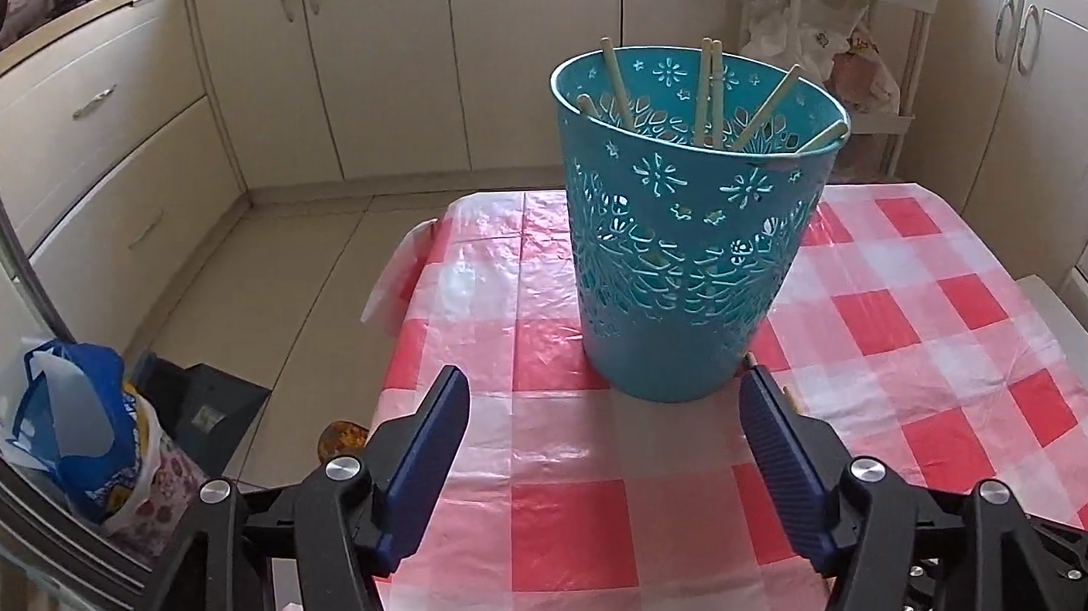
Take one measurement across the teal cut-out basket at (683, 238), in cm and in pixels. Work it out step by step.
Real size: about 10.5 cm
Opposite edges: (571, 234), (816, 204)
Size in the image = sqrt((816 - 571)^2 + (234 - 204)^2) = 247 px
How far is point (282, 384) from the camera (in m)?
0.721
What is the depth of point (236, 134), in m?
1.009
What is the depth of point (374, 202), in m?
1.183
